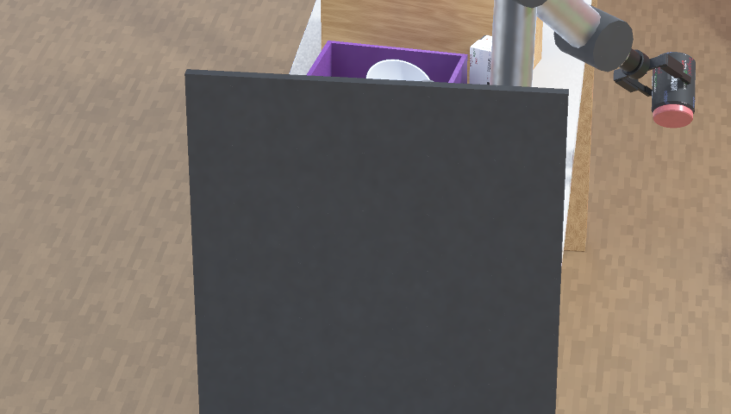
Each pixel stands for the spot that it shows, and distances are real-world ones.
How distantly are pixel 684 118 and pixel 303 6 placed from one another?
122.51 inches

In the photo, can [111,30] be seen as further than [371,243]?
Yes

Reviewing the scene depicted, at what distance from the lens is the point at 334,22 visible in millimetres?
5146

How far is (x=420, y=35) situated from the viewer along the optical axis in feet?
16.68

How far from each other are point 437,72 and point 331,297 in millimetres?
829

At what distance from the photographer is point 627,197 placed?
258.36 inches

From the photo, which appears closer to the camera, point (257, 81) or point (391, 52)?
point (257, 81)

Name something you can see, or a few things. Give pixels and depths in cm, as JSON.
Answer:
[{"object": "jar", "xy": [673, 94], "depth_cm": 474.5}]

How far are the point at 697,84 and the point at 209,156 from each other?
325.8 cm

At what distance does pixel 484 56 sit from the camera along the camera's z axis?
4899 mm

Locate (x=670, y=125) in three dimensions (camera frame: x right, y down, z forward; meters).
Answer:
(0.612, -0.164, 4.795)

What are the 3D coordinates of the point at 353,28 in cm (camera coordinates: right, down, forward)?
(-2.7, -38.5, 513.5)

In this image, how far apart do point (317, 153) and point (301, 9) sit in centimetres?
355.6

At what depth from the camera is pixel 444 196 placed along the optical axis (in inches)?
165.06

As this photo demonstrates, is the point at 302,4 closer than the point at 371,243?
No

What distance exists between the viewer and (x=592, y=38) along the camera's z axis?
4.55m

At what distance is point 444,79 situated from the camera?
16.377 feet

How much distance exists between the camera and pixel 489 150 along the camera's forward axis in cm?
413.9
